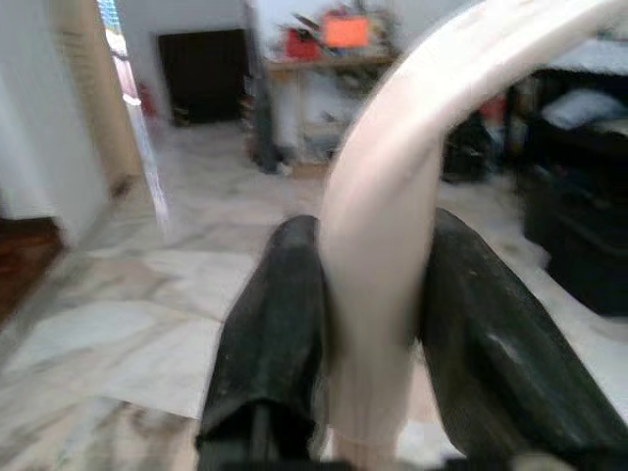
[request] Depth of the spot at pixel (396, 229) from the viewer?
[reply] Approx. 64 mm
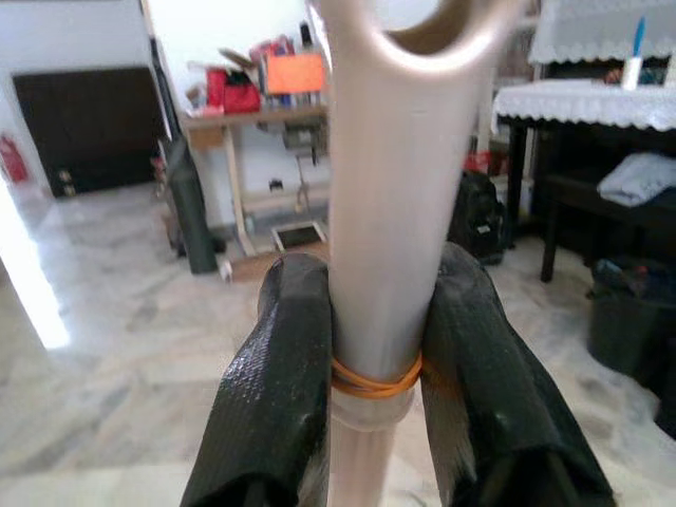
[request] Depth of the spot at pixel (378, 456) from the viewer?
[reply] Approx. 116 mm
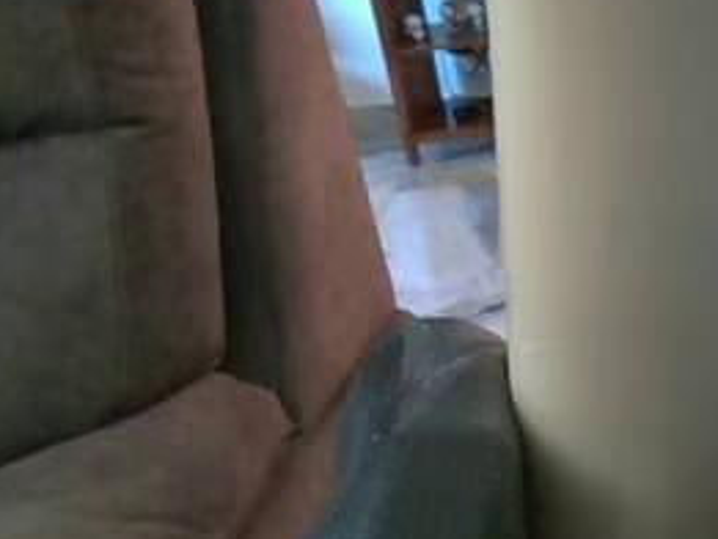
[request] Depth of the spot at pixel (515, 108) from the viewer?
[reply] Approx. 71 mm
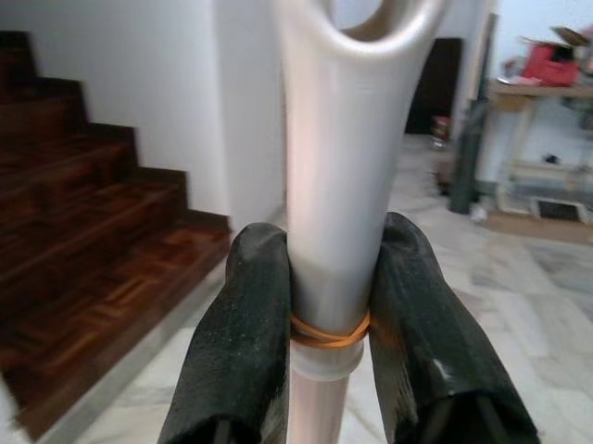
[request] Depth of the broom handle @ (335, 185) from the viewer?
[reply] Approx. 68 mm
